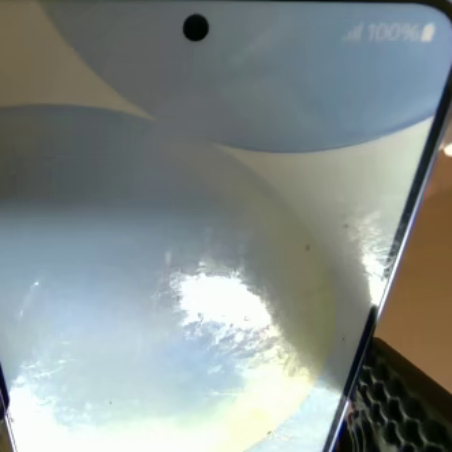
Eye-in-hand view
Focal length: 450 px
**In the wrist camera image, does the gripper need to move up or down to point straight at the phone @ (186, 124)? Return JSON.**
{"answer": "up"}

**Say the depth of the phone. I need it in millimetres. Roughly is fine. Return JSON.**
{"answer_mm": 66}

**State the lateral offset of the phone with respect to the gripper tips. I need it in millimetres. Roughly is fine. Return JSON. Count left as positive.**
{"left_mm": -5}

